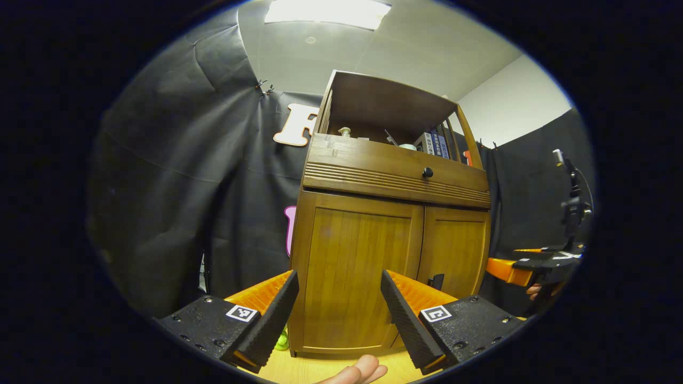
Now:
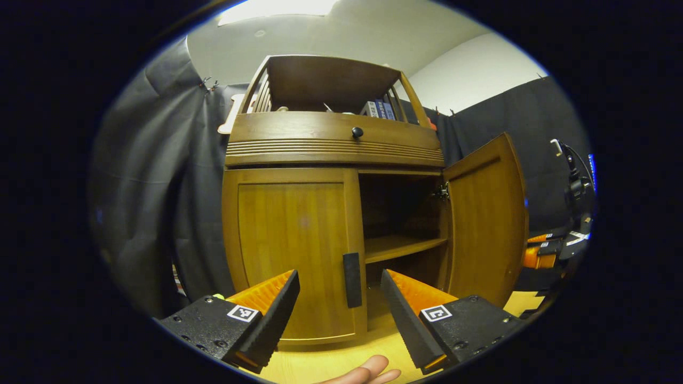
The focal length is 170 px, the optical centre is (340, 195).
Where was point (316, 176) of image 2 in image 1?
[389, 209]
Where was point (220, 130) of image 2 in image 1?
[276, 138]
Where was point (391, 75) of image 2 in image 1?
[448, 107]
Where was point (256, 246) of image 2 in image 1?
[323, 266]
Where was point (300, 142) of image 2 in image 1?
[376, 175]
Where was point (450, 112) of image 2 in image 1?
[493, 145]
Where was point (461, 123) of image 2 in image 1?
[502, 158]
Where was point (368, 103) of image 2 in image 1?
[424, 135]
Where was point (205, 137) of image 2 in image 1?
[258, 142]
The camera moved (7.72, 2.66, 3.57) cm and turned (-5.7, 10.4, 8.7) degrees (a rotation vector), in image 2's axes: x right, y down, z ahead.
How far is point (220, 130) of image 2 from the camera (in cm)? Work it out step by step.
In image 1: (276, 138)
Lens distortion: too large to triangulate
Estimated depth ≈ 56.9 cm
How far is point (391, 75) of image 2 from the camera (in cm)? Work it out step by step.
In image 1: (448, 107)
Lens distortion: too large to triangulate
Estimated depth ≈ 51.6 cm
